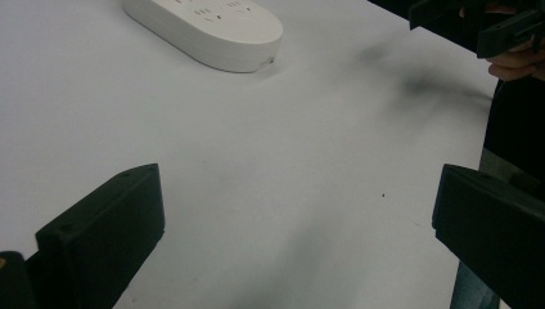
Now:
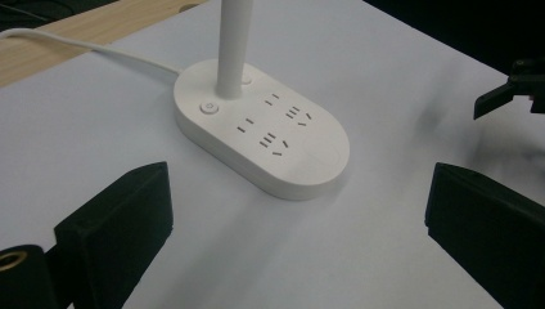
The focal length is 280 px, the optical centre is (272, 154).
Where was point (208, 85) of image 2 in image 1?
out of view
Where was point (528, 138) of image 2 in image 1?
[470, 84]
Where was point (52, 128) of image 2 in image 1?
out of view
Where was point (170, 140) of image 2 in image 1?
[110, 14]
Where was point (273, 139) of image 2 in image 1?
[207, 12]
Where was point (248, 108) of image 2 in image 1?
out of view
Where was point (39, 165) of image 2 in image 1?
out of view
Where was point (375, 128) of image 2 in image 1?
[320, 48]
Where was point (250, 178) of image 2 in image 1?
[181, 45]
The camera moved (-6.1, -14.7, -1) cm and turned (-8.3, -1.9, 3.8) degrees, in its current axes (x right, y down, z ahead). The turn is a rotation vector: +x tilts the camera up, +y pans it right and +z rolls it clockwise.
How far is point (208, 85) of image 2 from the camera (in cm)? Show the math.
Same point in image 1: out of view, so can't triangulate
Depth ≈ 26.4 cm
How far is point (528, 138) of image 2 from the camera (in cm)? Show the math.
Same point in image 1: (470, 84)
Lens distortion: small
Corrected for the turn = (470, 84) rotated by (8.3, 1.9, -3.8) degrees = (488, 22)
Disparity in y = 22 − 138 = -116 px
Pixels from centre = 22 − 154 = -132 px
Depth = (focal length × move down − pixels from centre × move ahead) / disparity = (280 × (-14.7) − (-132) × (-1)) / (-116) = (-4116 − 132) / (-116) = -4248 / (-116) = 36.6 cm
